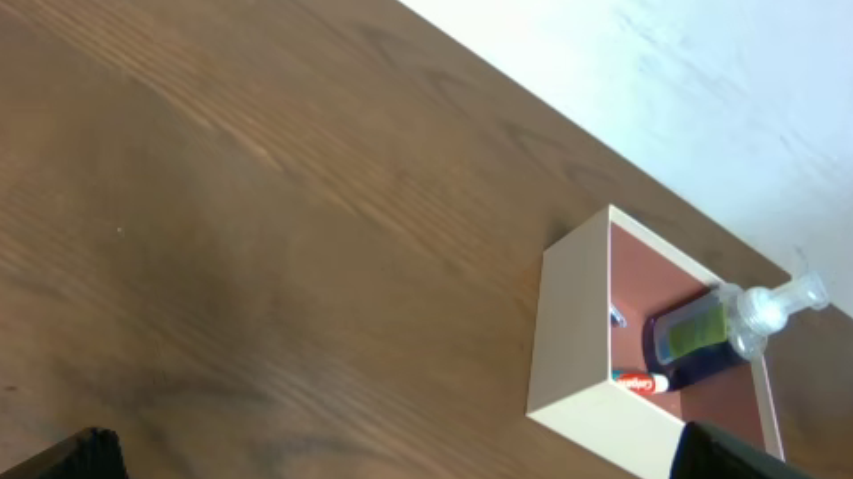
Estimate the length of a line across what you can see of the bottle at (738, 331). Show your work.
Real size: about 7.0 cm
Opposite edges: (720, 285), (749, 360)
Size in pixels = sqrt((749 - 720)^2 + (360 - 285)^2) = 80 px
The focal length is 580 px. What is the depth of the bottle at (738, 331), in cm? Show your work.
Depth = focal length * real size / size in pixels = 580 * 7.0 / 80 = 50.8 cm
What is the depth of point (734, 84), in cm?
67.5
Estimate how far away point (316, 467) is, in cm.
37.2
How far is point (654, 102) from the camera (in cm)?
71.4
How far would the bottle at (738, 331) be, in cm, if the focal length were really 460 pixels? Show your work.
Depth = focal length * real size / size in pixels = 460 * 7.0 / 80 = 40.2 cm
